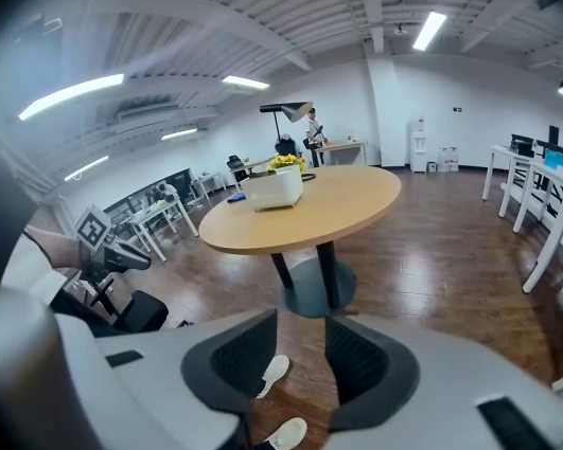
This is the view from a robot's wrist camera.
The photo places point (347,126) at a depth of 11.0 ft.
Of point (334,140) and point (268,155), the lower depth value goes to point (334,140).
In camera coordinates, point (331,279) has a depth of 2.6 ft.
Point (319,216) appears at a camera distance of 1.4 ft.
